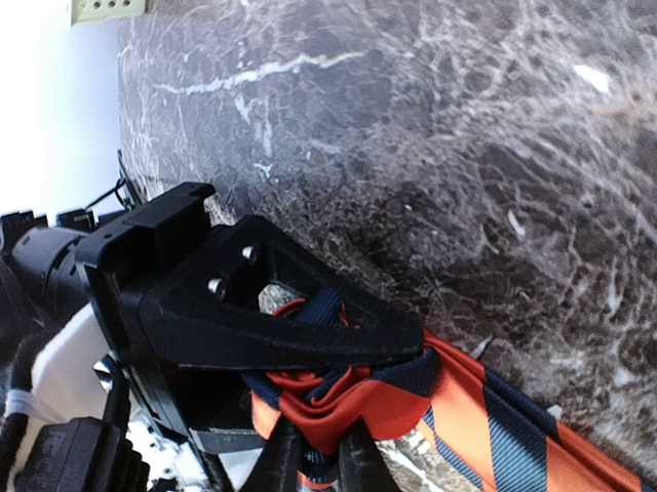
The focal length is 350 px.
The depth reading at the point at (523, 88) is 6.7 cm.
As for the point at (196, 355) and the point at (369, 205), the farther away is the point at (369, 205).
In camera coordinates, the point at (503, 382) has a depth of 9.0 cm.
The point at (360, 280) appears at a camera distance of 13.2 cm.
